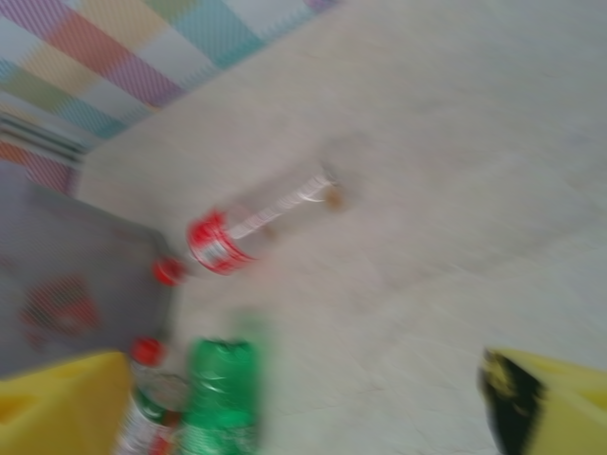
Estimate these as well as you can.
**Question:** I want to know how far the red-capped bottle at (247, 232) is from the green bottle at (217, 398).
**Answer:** 14.8 cm

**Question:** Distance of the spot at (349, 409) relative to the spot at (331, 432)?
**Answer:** 2.6 cm

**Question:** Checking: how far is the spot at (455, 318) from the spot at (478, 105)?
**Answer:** 17.6 cm

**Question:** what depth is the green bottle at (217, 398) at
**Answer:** 32.0 cm

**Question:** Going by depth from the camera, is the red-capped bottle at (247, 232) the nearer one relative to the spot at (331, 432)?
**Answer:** no

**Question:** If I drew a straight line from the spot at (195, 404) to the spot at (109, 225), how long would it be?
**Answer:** 23.1 cm

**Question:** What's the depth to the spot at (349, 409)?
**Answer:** 30.2 cm

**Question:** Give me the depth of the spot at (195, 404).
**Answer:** 32.4 cm

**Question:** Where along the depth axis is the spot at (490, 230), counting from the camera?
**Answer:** 27.8 cm

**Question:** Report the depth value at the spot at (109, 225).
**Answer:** 43.1 cm

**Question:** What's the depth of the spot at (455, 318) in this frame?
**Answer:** 27.6 cm

